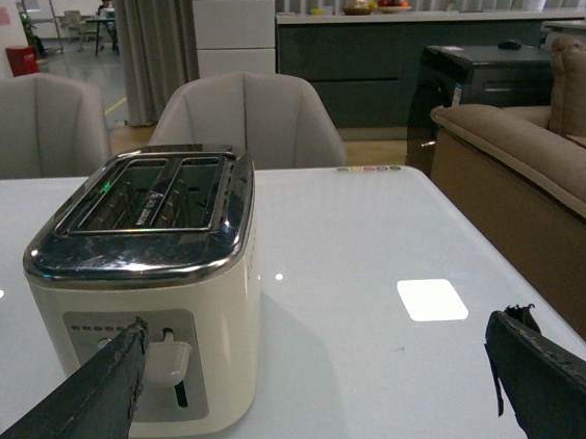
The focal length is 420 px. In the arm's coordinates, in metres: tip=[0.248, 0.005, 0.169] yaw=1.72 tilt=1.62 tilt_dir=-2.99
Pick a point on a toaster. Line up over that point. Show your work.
Toaster: at (151, 280)
Spot straight below the gripper: below the image
Error right in the image ≈ -0.079 m
Error up in the image ≈ 0.126 m
Image right, in the arm's axes = (cos(yaw), sin(yaw)) = (cos(1.72), sin(1.72)) = (-0.149, 0.989)
Image up, in the arm's axes = (-sin(yaw), cos(yaw)) = (-0.989, -0.149)
Move = error right × image right + error up × image up = -0.079 × (-0.149, 0.989) + 0.126 × (-0.989, -0.149) = (-0.113, -0.097) m
Target = tip + move = (0.248, 0.005) + (-0.113, -0.097) = (0.135, -0.092) m
Distance to move = √((-0.113)² + (-0.097)²) = 0.149 m
Lined up before moving (within 0.02 m)? 0.149 ≥ 0.02, so no
